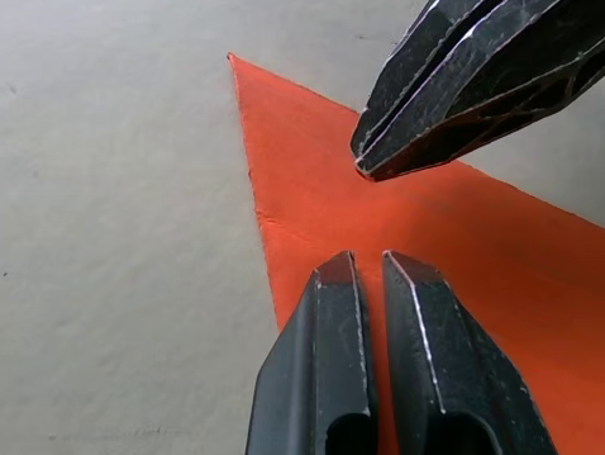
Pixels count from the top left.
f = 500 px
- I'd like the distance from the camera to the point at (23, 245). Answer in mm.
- The depth of the point at (23, 245) is 109 mm.
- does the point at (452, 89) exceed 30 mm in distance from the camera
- yes
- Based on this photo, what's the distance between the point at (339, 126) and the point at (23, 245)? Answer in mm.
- The distance from the point at (339, 126) to the point at (23, 245) is 78 mm.
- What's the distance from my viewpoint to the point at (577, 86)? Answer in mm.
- The estimated depth of the point at (577, 86) from the camera is 88 mm.
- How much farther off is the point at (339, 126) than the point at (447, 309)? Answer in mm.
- How much farther the point at (339, 126) is than the point at (447, 309) from the camera: 58 mm.
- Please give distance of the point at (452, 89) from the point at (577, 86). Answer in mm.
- The distance separating the point at (452, 89) and the point at (577, 86) is roughly 25 mm.
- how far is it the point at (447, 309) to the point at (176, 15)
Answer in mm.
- The segment joining the point at (447, 309) and the point at (176, 15) has a length of 127 mm.
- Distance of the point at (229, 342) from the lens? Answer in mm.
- The distance from the camera to the point at (229, 342) is 97 mm.
